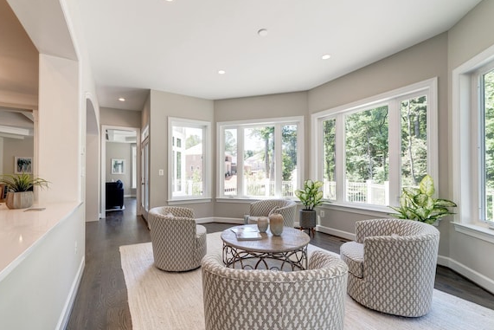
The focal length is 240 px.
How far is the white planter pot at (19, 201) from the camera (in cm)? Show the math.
Edge pixels: (5, 200), (33, 200)
Real size ≈ 24.5 cm
Size in pixels = 33 - 5 = 28 px
Depth = focal length * real size / size in pixels = 240 * 24.5 / 28 = 210.0 cm
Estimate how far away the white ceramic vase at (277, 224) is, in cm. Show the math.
Edge pixels: (276, 213), (277, 236)
Real size ≈ 25.9 cm
Size in pixels = sqrt((277 - 276)^2 + (236 - 213)^2) = 23 px
Depth = focal length * real size / size in pixels = 240 * 25.9 / 23 = 270.3 cm
